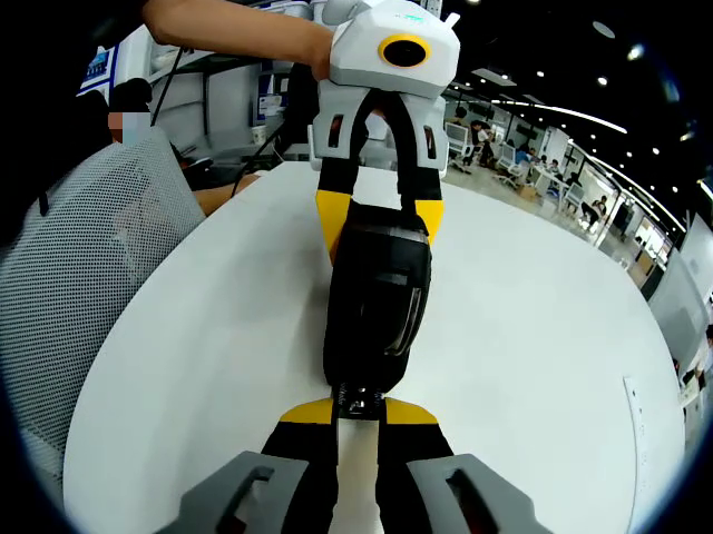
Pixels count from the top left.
**Question:** What's the camera depth reading for the point at x=485, y=451, in mm? Reply in plain English.
**Answer:** About 106 millimeters from the camera.

**Question:** How far is the point at x=486, y=279 from me, looking through this camera, in mm? Reply in plain English.
**Answer:** Estimated at 234 millimeters.

**Question:** Compute the depth of the point at x=294, y=196 in camera coordinates. Use mm. Reply in plain English.
**Answer:** Maybe 329 millimeters.

**Question:** Estimate how far from the lens the point at x=215, y=302 is. Use mm. Reply in plain English.
**Answer:** Somewhere near 171 millimeters.

**Question:** Please compute the straight-line distance between the point at x=242, y=368 and the point at x=486, y=279. Use mm. Reply in plain English.
**Answer:** It comes to 246 millimeters.

**Question:** what depth is the point at x=404, y=315 at
Use mm. Reply in plain English.
**Answer:** I'd say 108 millimeters.

**Question:** How far away does the point at x=247, y=413 sit from the point where this was shot, in mm? Reply in plain English.
**Answer:** 113 millimeters or so.

**Question:** how far the point at x=485, y=451 from the point at x=215, y=302
Use mm. Reply in plain English.
**Answer:** My estimate is 229 millimeters.

